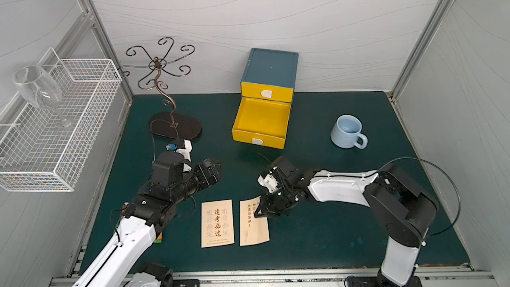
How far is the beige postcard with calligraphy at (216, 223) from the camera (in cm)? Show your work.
Edge pixels: (200, 224), (232, 222)
Real size ≈ 9.8 cm
Size in pixels = √((232 − 200)² + (224 − 222)²) = 32 px
Focal length ≈ 280 px
Depth = focal length × real size ÷ size in pixels = 280 × 9.8 ÷ 32 = 85.8 cm
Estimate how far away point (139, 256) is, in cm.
52.7
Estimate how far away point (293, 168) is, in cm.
75.9
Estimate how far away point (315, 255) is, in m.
0.826
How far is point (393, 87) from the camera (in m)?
1.249
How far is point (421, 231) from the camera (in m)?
0.486
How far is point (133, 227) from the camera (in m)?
0.527
